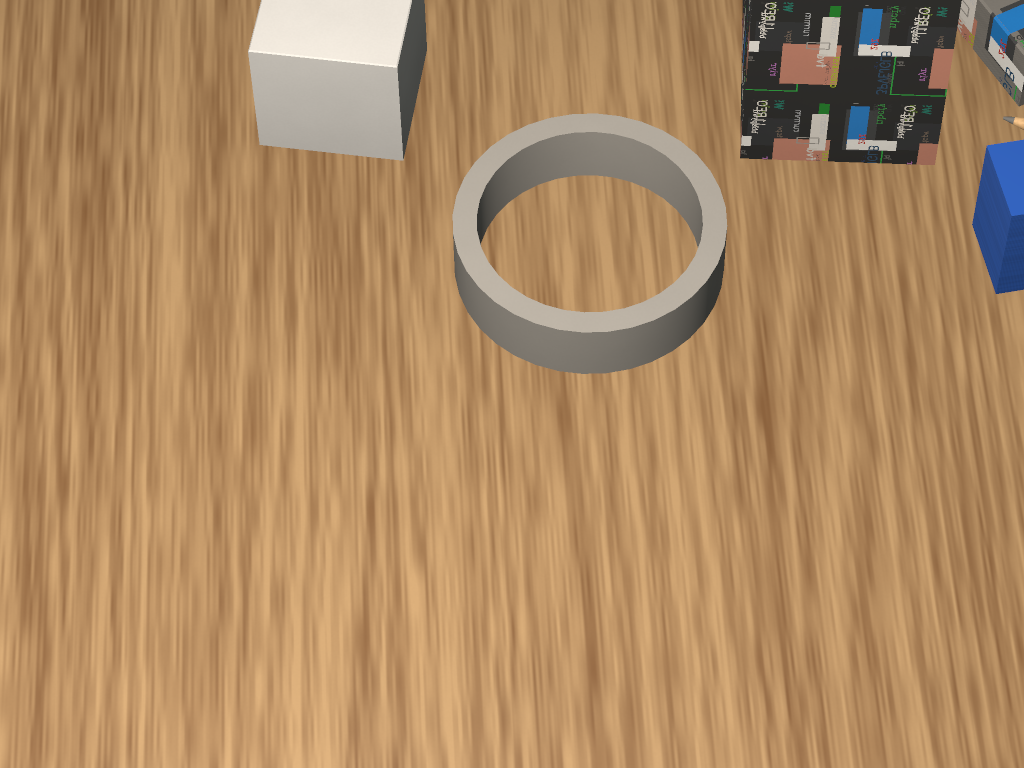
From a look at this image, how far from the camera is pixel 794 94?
1.054 metres

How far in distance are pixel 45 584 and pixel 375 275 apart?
159 mm

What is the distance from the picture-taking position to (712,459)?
1015mm

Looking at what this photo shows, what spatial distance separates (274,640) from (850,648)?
0.182m

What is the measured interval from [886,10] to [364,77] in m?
0.177

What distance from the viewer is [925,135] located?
42.08 inches

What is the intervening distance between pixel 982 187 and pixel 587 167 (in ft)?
0.448

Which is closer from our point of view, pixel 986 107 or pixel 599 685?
pixel 599 685

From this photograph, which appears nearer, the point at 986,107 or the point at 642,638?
the point at 642,638

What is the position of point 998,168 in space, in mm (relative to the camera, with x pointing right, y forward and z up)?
(161, 1027, 71)

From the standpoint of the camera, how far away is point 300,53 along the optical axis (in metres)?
1.048

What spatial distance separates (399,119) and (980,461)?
0.231 metres

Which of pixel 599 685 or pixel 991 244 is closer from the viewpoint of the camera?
pixel 599 685

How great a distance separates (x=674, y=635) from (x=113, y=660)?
0.580ft

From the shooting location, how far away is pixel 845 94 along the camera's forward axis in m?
1.053

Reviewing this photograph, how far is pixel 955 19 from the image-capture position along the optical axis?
1.018 m

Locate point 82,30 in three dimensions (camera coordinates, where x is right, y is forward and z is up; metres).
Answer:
(-0.155, 1.122, 0.128)

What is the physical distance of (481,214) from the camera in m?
1.055

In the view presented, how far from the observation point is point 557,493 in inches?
39.71

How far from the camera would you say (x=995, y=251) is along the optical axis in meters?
1.043

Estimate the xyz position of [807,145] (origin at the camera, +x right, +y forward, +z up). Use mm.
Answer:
(103, 1077, 83)
